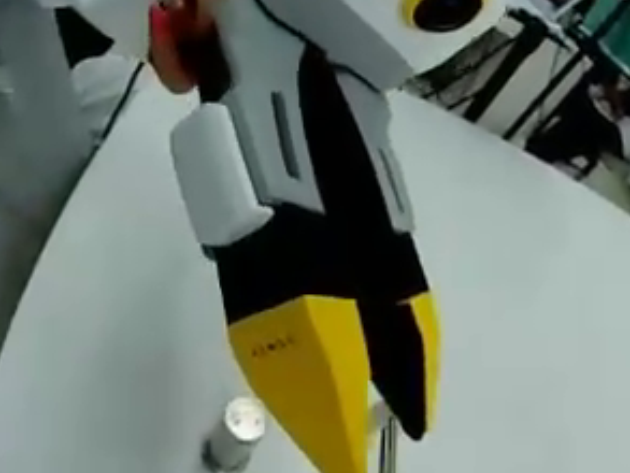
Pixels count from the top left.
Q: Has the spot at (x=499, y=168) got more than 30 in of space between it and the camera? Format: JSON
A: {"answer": false}
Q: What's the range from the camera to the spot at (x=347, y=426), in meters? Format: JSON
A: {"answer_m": 0.099}
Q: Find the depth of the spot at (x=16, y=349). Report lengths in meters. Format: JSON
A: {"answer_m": 0.212}
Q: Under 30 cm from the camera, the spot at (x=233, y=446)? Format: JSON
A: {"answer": true}
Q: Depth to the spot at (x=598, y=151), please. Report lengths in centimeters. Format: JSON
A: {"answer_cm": 207.6}
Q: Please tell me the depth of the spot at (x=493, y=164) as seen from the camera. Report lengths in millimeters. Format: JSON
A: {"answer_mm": 547}
